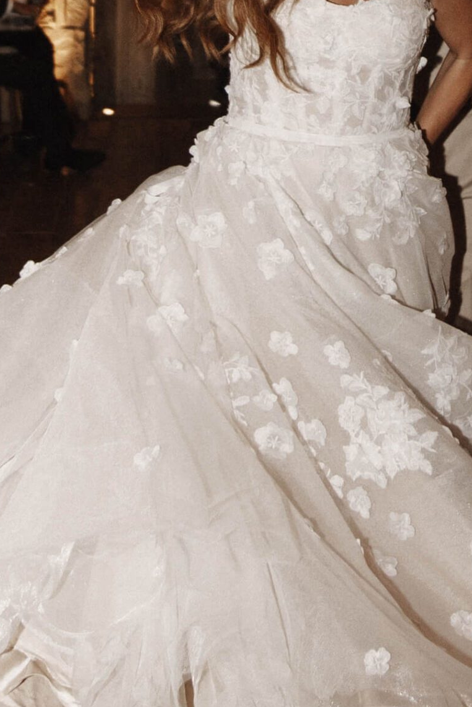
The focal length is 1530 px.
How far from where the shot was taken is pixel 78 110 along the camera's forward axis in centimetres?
901

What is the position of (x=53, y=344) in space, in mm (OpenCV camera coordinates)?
(-240, -13, 2035)

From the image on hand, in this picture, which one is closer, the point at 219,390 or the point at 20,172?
the point at 219,390

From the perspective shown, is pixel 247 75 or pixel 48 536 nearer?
pixel 48 536

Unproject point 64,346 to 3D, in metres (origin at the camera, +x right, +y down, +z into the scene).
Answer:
(-0.22, -0.01, 2.03)

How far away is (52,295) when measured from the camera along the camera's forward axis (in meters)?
2.09

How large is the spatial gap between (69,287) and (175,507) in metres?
0.44

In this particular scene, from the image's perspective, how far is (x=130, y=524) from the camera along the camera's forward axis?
5.87 ft

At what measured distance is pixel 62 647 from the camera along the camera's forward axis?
1.75m

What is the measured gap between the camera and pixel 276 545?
69.4 inches

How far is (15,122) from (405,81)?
6.97m

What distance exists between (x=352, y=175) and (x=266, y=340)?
0.31 meters

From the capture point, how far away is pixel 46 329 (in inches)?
80.9

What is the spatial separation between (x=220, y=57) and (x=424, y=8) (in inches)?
14.2

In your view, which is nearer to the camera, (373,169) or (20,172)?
(373,169)

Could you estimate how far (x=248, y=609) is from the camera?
5.63 ft

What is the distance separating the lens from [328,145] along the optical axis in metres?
2.13

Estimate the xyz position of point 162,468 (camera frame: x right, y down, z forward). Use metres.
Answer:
(-0.09, 0.13, 1.82)

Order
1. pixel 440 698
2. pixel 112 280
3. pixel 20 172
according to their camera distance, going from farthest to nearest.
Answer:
pixel 20 172 > pixel 112 280 > pixel 440 698

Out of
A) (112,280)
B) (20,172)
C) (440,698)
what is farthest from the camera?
(20,172)

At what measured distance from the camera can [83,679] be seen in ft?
5.65

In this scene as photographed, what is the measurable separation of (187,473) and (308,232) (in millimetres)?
416

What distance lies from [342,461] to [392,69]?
61 centimetres
